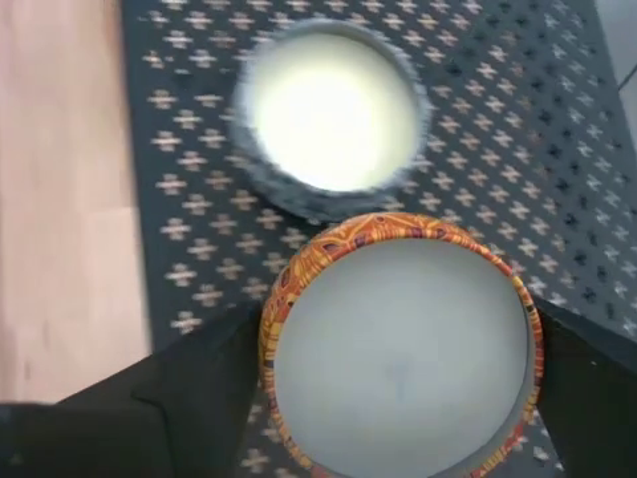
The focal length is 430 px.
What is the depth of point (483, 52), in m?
0.192
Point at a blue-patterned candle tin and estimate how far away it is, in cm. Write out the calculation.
Pixel: (325, 113)
Edges: (250, 157), (415, 74)
Span in the image = √((415 - 250)² + (157 - 74)²) = 185 px
Physical span ≈ 6.0 cm
Depth = focal length · physical span / span in the image = 430 · 6.0 / 185 = 13.9 cm
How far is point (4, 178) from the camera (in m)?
0.262
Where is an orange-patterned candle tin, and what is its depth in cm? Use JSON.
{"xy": [401, 337], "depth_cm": 8.8}
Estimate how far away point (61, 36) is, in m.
0.284
